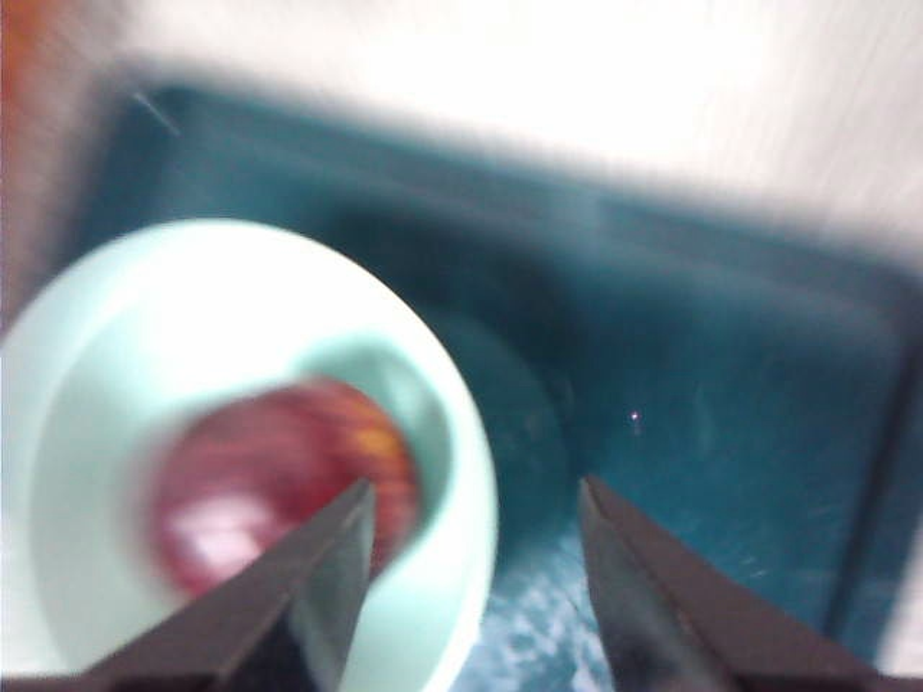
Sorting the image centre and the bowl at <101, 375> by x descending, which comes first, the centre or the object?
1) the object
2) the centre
2) the centre
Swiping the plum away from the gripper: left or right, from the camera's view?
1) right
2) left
2) left
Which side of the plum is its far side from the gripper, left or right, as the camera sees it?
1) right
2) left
2) left
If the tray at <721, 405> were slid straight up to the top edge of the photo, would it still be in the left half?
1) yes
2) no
2) no
